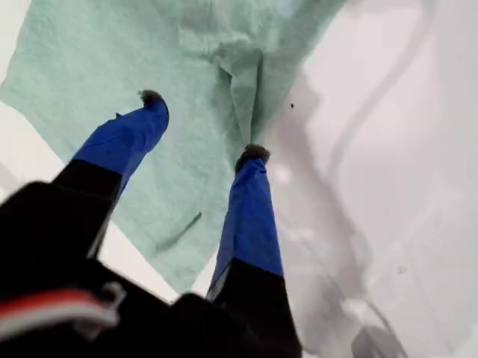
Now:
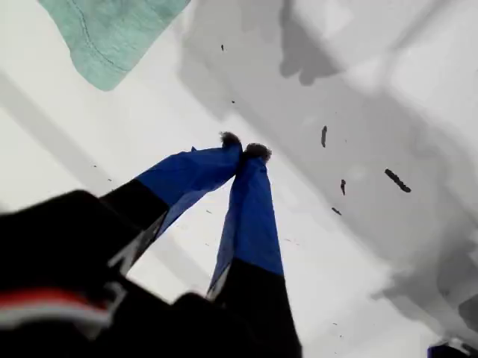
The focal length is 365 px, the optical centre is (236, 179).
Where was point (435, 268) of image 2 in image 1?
[311, 327]
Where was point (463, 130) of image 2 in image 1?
[299, 240]
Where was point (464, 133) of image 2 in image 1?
[300, 241]
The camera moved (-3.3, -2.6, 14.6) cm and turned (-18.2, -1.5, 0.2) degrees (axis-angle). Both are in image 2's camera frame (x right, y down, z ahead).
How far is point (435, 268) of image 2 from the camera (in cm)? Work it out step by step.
Match in image 1: (311, 327)
Lens distortion: small
With the camera's turn undone = (311, 327) rotated by (18.2, 1.5, -0.2) degrees = (316, 204)
Disparity in x = 316 - 435 = -119 px
Pixels from centre = 316 - 236 = 80 px
Depth = (focal length * move right - pixels from centre * move ahead) / disparity = (365 * (-3.3) - 80 * 14.6) / (-119) = (-1204.5 - 1168) / (-119) = -2372.5 / (-119) = 19.9 cm
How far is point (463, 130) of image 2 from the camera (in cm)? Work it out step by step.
Match in image 1: (299, 240)
Lens distortion: small
With the camera's turn undone = (299, 240) rotated by (18.2, 1.5, -0.2) degrees = (309, 123)
Disparity in x = 309 - 463 = -154 px
Pixels from centre = 309 - 236 = 73 px
Depth = (focal length * move right - pixels from centre * move ahead) / disparity = (365 * (-3.3) - 73 * 14.6) / (-154) = (-1204.5 - 1065.8) / (-154) = -2270.3 / (-154) = 14.7 cm
